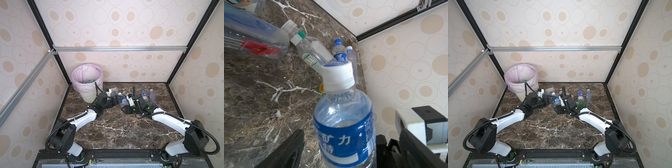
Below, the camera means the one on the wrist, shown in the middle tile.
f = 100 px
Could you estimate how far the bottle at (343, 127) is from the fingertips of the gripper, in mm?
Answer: 14 mm from the fingertips.
